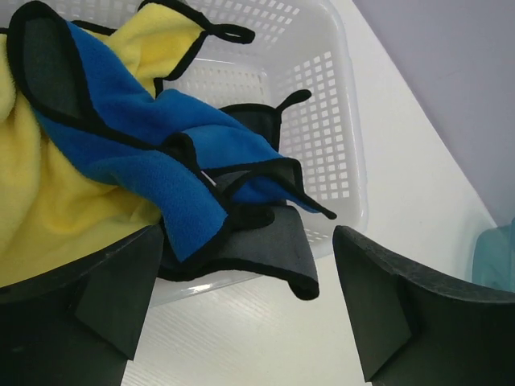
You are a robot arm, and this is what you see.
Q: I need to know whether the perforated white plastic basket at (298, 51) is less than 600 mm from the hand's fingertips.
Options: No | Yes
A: Yes
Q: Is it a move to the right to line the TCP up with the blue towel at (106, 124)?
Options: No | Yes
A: No
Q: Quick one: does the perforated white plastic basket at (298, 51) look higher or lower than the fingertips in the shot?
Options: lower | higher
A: higher
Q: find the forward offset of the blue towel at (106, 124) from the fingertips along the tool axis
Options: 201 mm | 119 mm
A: 119 mm
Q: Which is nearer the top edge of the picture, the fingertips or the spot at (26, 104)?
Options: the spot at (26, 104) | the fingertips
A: the spot at (26, 104)
